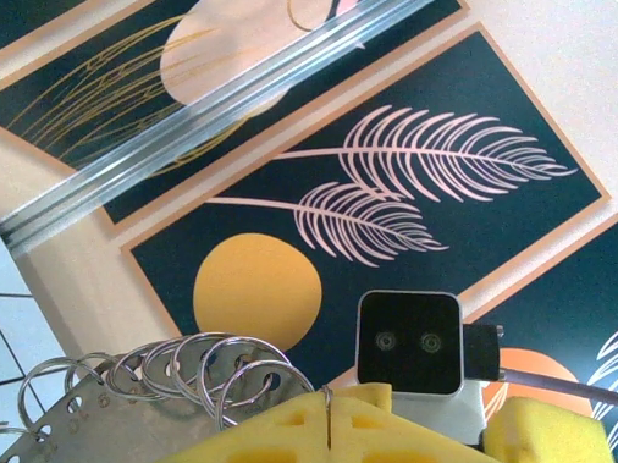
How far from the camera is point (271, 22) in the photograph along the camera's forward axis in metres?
0.620

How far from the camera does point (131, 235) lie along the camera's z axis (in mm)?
692

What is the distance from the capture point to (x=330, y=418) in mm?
79

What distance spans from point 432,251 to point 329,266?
0.149 m

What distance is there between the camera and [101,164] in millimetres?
672

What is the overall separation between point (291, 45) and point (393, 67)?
0.156 m

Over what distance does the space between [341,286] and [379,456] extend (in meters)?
0.608

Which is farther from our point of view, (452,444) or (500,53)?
(500,53)

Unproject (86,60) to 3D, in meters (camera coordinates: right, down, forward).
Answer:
(-0.224, -0.172, 0.492)

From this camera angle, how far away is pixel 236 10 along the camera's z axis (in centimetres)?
55.8

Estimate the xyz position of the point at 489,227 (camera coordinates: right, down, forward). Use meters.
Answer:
(0.257, -0.005, 0.682)

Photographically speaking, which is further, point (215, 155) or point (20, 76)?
point (215, 155)

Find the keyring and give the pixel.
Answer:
(176, 370)

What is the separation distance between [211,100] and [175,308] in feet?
0.972

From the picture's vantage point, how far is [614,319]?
65.8cm

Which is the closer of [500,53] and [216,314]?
[216,314]

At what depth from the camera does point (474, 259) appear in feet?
2.219

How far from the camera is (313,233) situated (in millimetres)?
688
